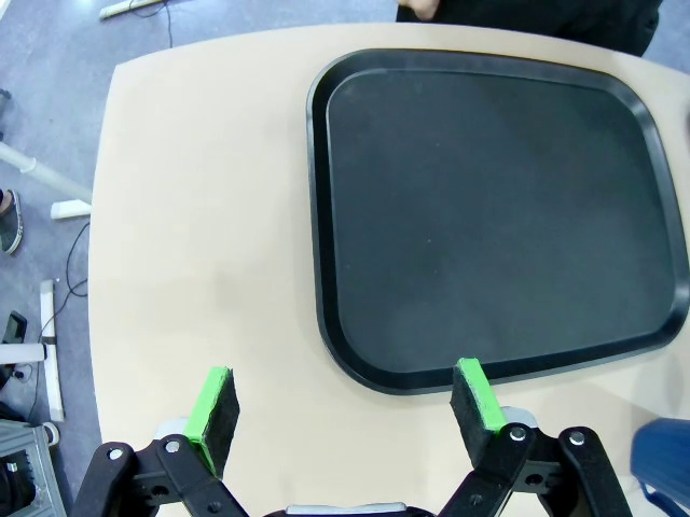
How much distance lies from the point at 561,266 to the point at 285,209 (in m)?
0.217

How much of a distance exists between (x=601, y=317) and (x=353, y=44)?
311 millimetres

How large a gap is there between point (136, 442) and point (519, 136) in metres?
0.395

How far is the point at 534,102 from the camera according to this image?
29.5 cm

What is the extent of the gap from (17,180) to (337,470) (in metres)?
1.701

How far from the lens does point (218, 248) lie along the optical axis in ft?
0.906

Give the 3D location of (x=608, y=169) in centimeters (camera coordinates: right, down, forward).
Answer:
(23.8, -8.6, 28.8)

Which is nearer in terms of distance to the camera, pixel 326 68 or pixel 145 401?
pixel 145 401

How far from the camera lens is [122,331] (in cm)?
26.6

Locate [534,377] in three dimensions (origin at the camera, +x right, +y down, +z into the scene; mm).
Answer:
(136, 81, 250)

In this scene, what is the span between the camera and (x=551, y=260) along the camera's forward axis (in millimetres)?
275

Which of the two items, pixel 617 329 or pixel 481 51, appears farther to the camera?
pixel 481 51

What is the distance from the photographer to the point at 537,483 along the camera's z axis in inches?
3.42

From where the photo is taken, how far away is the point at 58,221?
1144 mm

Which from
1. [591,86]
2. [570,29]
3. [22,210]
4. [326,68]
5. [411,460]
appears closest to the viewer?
[411,460]

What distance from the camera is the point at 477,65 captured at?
295mm

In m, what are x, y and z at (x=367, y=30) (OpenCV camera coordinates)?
(0.020, -0.210, 0.307)

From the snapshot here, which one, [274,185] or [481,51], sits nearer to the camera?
[274,185]

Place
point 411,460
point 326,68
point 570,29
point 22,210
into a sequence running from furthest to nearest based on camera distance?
point 22,210 > point 570,29 > point 326,68 > point 411,460

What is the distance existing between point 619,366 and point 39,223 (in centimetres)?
165.4

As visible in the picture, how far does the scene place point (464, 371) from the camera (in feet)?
0.415

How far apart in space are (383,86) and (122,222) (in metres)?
0.237

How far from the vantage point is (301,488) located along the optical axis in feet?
0.825
